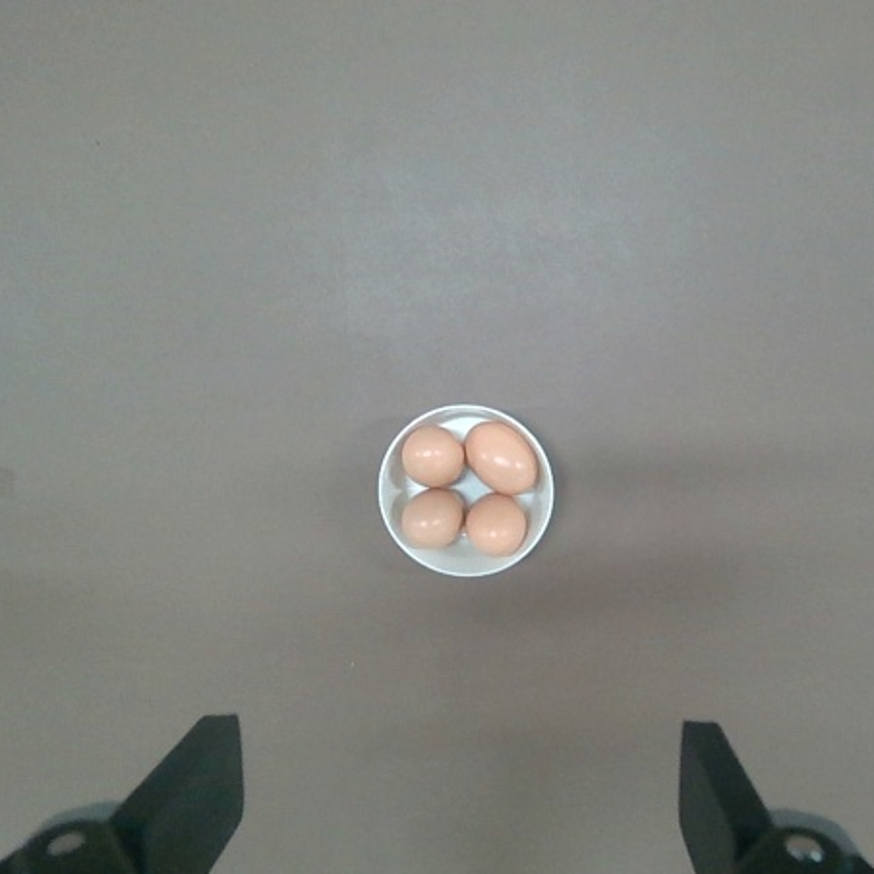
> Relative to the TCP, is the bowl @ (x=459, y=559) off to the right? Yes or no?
no
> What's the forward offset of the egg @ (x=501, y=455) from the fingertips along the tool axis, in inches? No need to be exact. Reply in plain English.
The gripper's remaining advance to be level with the egg @ (x=501, y=455) is 14 in.
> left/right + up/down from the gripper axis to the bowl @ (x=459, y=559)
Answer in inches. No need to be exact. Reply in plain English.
In the tool frame, pointing the fingers straight at the bowl @ (x=459, y=559) calls for a shift of 1 in left and 2 in down.
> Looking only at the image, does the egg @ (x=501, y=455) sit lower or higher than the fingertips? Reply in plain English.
The egg @ (x=501, y=455) is higher in the image.
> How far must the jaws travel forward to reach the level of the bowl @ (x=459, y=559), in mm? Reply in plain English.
Depth-wise, along the approach, the bowl @ (x=459, y=559) lies in front of the fingers by 357 mm.
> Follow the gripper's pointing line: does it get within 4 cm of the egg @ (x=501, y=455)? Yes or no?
yes
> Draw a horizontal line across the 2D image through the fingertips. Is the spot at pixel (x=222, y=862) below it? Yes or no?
Yes.
